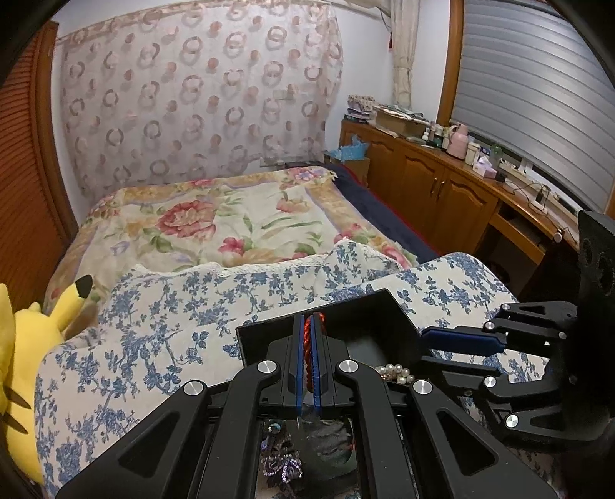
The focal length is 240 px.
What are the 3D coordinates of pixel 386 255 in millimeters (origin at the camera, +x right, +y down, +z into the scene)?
(261, -21, 751)

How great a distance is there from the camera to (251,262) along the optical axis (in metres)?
0.68

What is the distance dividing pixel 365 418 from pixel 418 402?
19 mm

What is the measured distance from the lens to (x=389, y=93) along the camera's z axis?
5.341ft

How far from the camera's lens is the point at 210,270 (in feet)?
1.99

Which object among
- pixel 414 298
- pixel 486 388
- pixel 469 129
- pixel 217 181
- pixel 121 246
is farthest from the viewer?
pixel 469 129

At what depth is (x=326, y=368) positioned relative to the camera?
0.08 metres

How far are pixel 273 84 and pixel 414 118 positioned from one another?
1074 millimetres

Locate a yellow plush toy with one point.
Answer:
(23, 346)

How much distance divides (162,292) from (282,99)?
5.649 feet

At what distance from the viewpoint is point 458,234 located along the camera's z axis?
3.837ft

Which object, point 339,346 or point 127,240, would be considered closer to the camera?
point 339,346

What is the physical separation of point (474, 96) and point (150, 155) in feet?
8.10

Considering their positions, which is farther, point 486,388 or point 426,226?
point 426,226

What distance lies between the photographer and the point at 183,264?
0.65 meters

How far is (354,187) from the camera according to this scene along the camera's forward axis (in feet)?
3.77

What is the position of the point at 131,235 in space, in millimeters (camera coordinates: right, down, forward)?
(-677, -100, 726)

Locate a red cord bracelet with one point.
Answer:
(306,338)

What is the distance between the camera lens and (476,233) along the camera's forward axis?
104.7 centimetres

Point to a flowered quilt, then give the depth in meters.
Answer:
[215, 227], 0.822 meters
